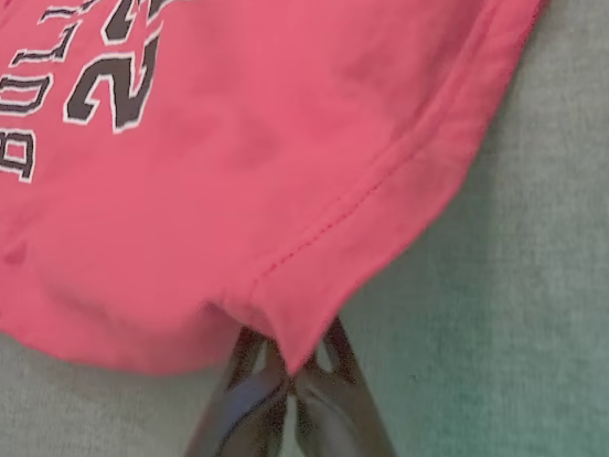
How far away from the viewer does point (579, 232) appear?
137 millimetres

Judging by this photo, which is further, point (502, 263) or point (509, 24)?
point (509, 24)

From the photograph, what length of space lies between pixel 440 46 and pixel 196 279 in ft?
0.332

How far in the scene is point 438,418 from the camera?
136 millimetres

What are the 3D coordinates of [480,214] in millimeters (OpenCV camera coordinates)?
(48, -4, 150)

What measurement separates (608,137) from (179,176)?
0.440ft

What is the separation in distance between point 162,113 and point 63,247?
0.065 m

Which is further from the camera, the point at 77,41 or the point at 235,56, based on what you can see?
the point at 77,41

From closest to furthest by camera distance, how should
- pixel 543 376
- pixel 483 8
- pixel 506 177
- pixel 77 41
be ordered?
pixel 543 376, pixel 506 177, pixel 483 8, pixel 77 41

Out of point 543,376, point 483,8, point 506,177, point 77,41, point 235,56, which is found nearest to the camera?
point 543,376

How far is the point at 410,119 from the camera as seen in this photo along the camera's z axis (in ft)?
0.528

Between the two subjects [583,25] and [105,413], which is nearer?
[583,25]

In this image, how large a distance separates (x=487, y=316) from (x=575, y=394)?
0.088 feet

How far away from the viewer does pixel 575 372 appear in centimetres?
12.7

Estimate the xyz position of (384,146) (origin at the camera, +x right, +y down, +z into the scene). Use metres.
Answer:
(0.023, -0.023, 0.158)

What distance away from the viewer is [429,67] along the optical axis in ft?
0.544

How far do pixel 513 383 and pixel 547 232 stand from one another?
3.9 centimetres

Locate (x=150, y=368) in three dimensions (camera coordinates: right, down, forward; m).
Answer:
(-0.049, 0.045, 0.169)

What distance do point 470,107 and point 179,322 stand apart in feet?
0.339

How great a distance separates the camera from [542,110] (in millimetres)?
154

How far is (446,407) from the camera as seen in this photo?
0.136m

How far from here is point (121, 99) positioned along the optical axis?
236 millimetres

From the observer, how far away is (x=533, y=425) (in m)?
0.126
